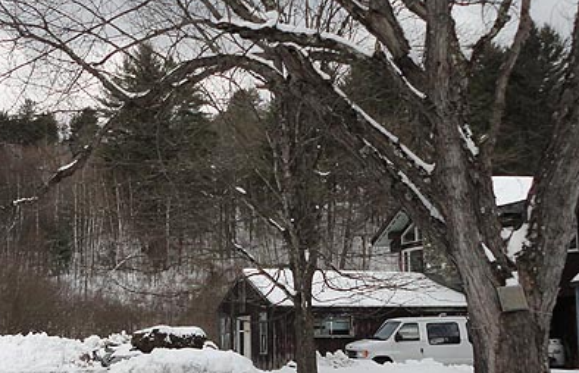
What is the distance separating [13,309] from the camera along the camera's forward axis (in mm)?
38847

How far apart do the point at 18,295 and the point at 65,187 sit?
789cm

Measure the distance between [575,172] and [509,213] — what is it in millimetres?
20173

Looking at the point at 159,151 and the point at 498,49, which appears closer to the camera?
the point at 159,151

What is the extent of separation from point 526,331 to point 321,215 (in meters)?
8.39

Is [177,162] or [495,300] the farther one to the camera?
[177,162]

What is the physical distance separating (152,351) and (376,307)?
9.84 metres

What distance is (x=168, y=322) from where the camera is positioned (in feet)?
134

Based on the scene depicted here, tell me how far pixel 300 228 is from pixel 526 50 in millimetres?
26018

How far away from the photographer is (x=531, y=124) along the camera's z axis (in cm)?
3788

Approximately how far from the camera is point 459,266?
9988 millimetres

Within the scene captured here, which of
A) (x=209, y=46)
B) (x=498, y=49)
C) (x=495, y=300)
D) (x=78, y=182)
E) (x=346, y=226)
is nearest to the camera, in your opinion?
(x=495, y=300)

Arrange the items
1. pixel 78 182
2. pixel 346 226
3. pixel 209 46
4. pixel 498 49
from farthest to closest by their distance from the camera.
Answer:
pixel 78 182 > pixel 498 49 > pixel 346 226 > pixel 209 46

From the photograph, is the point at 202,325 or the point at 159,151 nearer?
the point at 159,151

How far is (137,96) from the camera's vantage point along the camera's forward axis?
10584 millimetres

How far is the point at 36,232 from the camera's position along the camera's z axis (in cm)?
4523

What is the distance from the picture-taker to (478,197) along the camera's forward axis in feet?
33.5

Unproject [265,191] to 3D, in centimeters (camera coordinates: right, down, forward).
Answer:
(-58, 13, 1818)

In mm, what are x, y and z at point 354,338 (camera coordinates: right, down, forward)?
(2739, 6459, 32855)

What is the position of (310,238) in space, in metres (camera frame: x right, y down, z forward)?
(0.42, 1.09, 16.12)

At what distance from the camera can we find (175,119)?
16.4 m

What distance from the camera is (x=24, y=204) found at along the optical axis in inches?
422

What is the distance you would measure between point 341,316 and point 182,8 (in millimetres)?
23281
